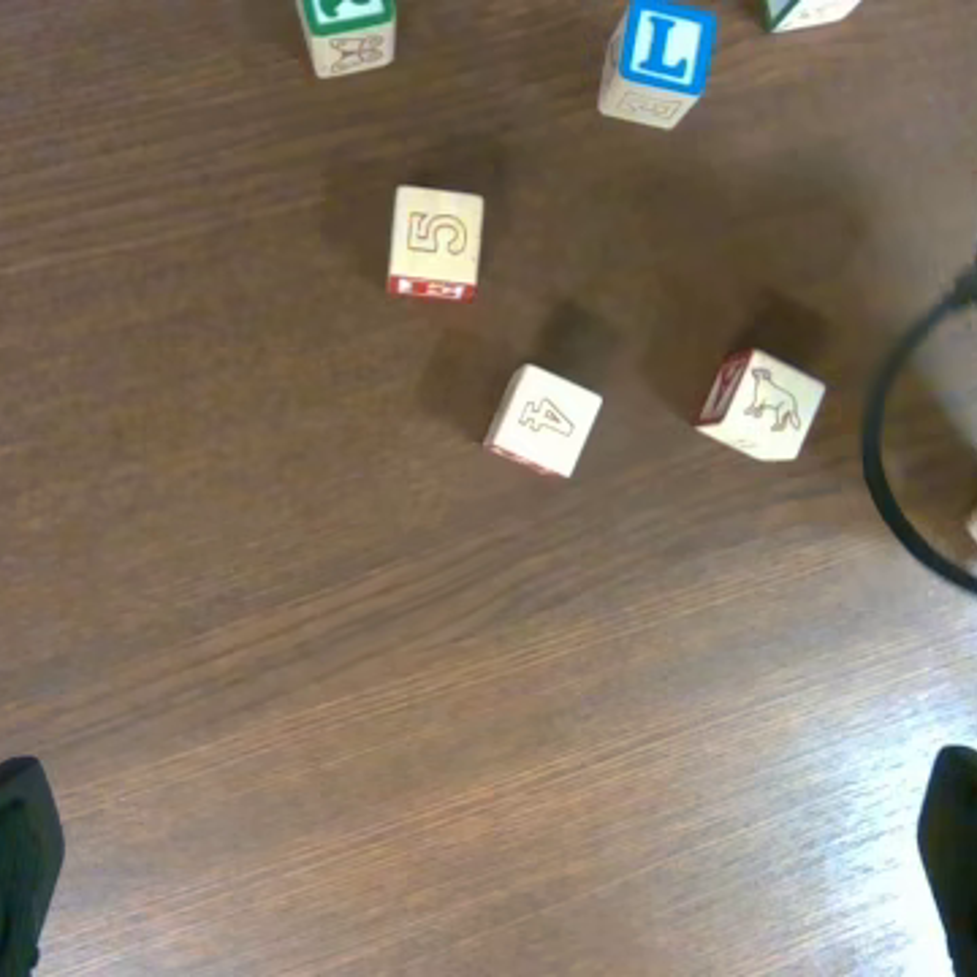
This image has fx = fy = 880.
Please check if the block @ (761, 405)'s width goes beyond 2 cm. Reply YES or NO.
YES.
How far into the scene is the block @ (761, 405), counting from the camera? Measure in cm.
31.3 cm.
